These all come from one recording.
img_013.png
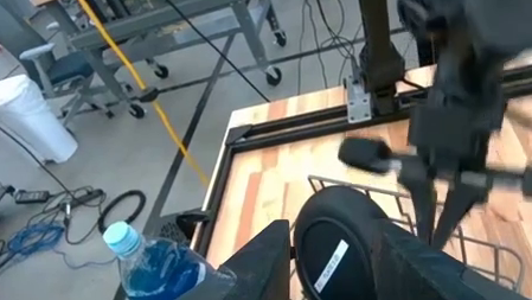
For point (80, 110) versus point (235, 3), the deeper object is point (80, 110).
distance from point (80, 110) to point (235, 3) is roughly 1.93 m
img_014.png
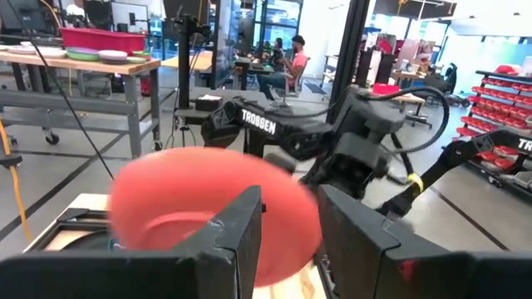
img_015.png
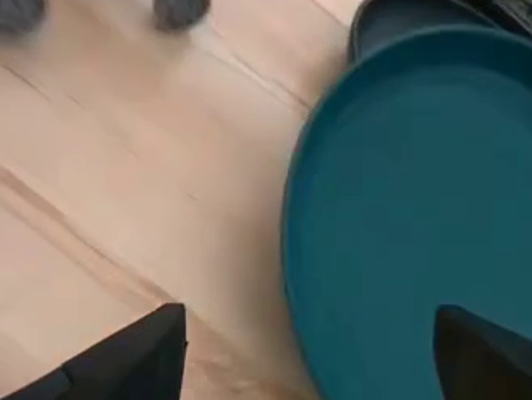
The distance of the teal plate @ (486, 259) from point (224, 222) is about 0.11 m.
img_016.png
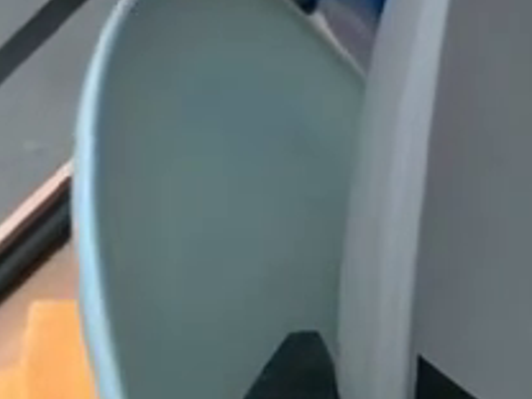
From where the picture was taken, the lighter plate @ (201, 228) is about 0.16 m away.
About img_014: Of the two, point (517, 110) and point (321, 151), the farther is point (517, 110).
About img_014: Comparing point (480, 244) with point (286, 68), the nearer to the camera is point (480, 244).
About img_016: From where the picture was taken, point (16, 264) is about 0.48 m away.
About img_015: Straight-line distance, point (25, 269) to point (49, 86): 0.07 m.
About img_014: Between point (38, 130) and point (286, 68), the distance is 3.57 m.
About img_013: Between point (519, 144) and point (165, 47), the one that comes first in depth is point (519, 144).
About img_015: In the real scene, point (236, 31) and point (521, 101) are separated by 0.14 m, point to point.
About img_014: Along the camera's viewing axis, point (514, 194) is 3.52 m out.
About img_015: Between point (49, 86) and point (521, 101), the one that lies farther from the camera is point (521, 101).
